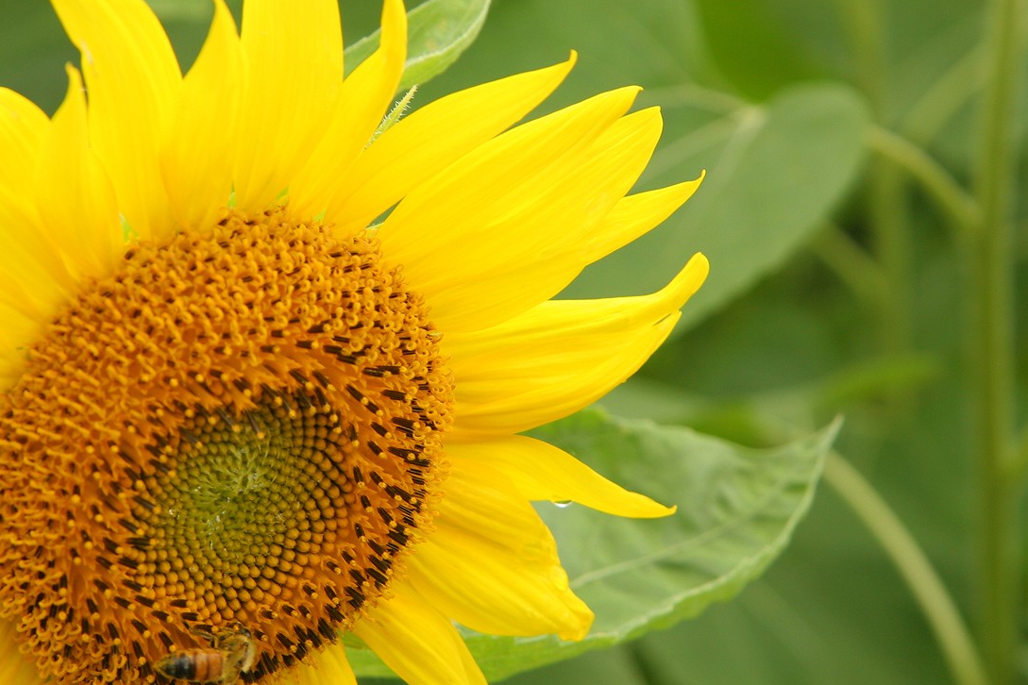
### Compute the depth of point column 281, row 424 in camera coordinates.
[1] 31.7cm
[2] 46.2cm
1

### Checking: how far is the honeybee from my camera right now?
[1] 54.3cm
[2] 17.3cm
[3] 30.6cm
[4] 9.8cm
3

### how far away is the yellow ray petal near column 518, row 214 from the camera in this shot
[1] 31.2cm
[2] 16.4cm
1

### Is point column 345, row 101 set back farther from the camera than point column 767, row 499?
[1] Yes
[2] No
2

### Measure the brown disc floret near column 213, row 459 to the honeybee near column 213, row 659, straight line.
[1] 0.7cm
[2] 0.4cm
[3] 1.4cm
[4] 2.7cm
4

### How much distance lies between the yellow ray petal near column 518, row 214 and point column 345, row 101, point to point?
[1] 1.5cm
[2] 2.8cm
2

